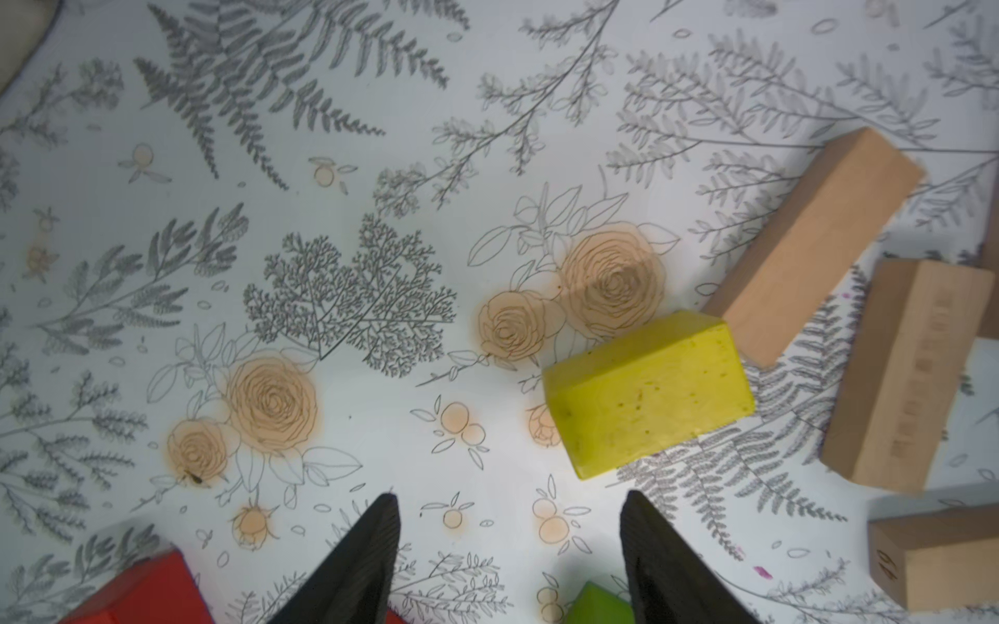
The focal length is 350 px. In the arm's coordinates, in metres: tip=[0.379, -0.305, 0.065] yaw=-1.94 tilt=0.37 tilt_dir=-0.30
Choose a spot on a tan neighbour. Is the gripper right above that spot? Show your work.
Tan neighbour: pixel (810, 242)
Spot straight below the gripper: (508, 428)
Gap right in the picture: about 0.100 m
Gap up in the picture: about 0.069 m
Picture right, in the arm's axes = (cos(yaw), sin(yaw)) = (cos(-1.94), sin(-1.94)) = (-0.361, -0.933)
Picture up, in the arm's axes = (-sin(yaw), cos(yaw)) = (0.933, -0.361)
Move = gap right * picture right + gap up * picture up = 0.100 * (-0.361, -0.933) + 0.069 * (0.933, -0.361) = (0.028, -0.118) m
Target = tip + move = (0.379, -0.305) + (0.028, -0.118) = (0.407, -0.423) m
Distance to move = sqrt(0.028^2 + (-0.118)^2) = 0.121 m
Lined up (within 0.02 m)? 0.121 >= 0.02, so no
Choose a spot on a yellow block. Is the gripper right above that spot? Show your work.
Yellow block: pixel (646, 391)
Spot straight below the gripper: (508, 428)
Gap right in the picture: about 0.044 m
Gap up in the picture: about 0.025 m
Picture right, in the arm's axes = (cos(yaw), sin(yaw)) = (cos(-1.94), sin(-1.94)) = (-0.361, -0.933)
Picture up, in the arm's axes = (-sin(yaw), cos(yaw)) = (0.933, -0.361)
Move = gap right * picture right + gap up * picture up = 0.044 * (-0.361, -0.933) + 0.025 * (0.933, -0.361) = (0.007, -0.050) m
Target = tip + move = (0.379, -0.305) + (0.007, -0.050) = (0.386, -0.355) m
Distance to move = sqrt(0.007^2 + (-0.050)^2) = 0.050 m
Lined up (within 0.02 m)? 0.050 >= 0.02, so no
